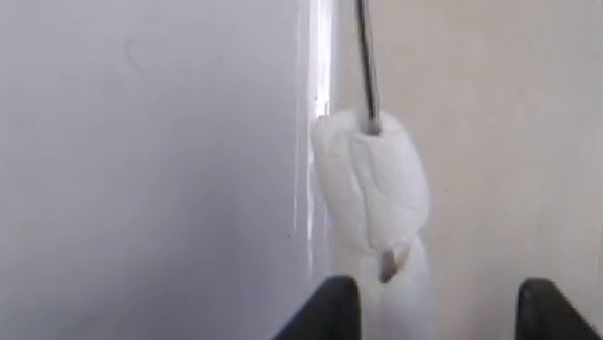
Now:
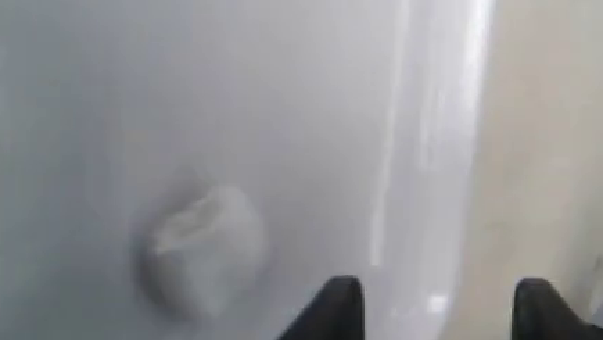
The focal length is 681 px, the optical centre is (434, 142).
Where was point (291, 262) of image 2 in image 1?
[138, 313]
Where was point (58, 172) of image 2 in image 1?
out of view
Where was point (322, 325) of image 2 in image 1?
on the gripper
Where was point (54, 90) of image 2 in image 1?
out of view
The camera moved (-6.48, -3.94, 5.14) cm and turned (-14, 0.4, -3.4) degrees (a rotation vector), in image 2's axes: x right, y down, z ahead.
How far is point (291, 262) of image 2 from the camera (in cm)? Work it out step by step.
Same point in image 1: (138, 313)
Lens distortion: small
Without the rotation = (138, 313) rotated by (14, -0.4, 3.4) degrees = (136, 126)
Shift in x = 136 - 291 = -155 px
Pixels from centre = 136 - 434 = -298 px
Depth = (focal length * move right - pixels from centre * move ahead) / shift = (681 * (-6.48) - (-298) * 5.14) / (-155) = (-4412.88 - (-1531.72)) / (-155) = -2881.16 / (-155) = 18.6 cm
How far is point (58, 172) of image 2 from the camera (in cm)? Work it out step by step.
Same point in image 1: out of view, so can't triangulate
Estimated depth: about 12.4 cm
